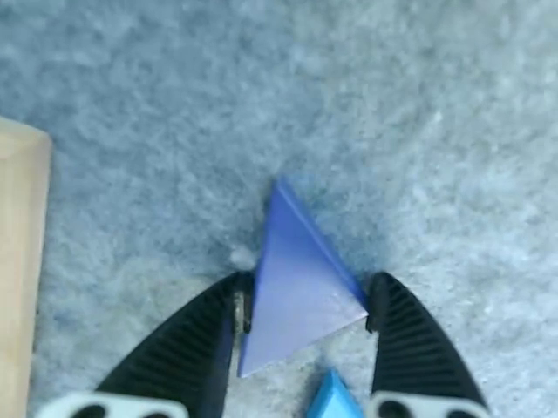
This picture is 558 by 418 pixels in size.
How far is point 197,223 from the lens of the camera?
108mm

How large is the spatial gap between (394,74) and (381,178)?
26 millimetres

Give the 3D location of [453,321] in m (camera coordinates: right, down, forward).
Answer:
(0.050, 0.034, 0.120)

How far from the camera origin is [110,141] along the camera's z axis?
0.099 metres

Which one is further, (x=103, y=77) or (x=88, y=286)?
(x=88, y=286)

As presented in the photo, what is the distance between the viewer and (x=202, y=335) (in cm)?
9.4

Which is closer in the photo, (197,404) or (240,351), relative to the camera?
(197,404)

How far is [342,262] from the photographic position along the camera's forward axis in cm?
10.9

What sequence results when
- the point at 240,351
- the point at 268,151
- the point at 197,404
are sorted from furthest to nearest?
the point at 240,351 > the point at 268,151 > the point at 197,404

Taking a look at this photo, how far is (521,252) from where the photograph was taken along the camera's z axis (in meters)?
0.110

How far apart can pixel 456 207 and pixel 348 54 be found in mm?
49

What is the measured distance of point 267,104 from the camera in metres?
0.095

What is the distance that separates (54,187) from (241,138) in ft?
0.171

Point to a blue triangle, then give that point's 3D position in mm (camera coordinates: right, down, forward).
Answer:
(297, 278), at (2, 18, 106)

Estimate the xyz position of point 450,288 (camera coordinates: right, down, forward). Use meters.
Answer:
(0.047, 0.023, 0.115)

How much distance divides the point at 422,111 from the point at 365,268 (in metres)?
0.045

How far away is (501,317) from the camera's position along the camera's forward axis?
11.9 cm

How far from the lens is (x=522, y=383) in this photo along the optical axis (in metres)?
0.130
